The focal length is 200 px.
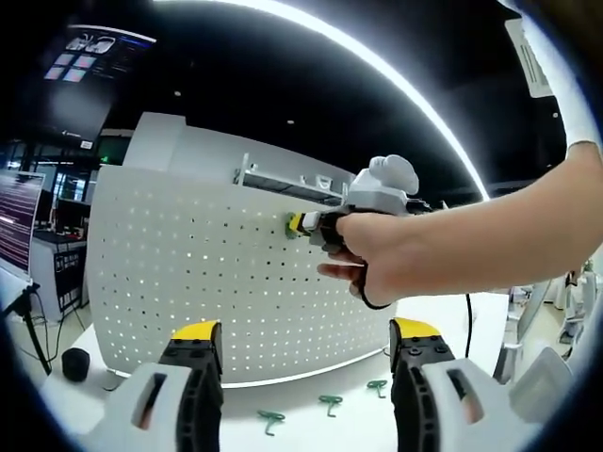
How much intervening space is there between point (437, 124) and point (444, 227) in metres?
2.604

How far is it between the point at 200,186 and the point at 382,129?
112.79 inches

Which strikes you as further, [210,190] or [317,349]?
[317,349]

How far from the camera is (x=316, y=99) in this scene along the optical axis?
2026 millimetres

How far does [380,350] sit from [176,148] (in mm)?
3107

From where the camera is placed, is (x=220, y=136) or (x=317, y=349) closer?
(x=317, y=349)

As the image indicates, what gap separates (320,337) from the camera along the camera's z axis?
1.221 feet

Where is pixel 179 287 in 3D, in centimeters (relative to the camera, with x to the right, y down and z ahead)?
(-18.8, 8.7, 24.9)

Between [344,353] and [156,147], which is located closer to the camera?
[344,353]

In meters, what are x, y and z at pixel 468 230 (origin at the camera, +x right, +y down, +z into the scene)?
(0.102, 0.000, 0.092)

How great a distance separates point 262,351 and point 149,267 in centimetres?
24.2

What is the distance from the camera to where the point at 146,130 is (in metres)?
1.824

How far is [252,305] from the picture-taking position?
306 millimetres

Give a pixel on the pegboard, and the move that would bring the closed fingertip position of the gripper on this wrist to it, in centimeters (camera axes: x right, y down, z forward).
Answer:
[189,273], offset (-16.9, 1.5, 13.4)

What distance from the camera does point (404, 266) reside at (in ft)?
0.422

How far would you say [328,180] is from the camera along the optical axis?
292.3 cm

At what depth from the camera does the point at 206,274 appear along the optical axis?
27.1 centimetres

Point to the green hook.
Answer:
[289, 233]

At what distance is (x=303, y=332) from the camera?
0.353 m
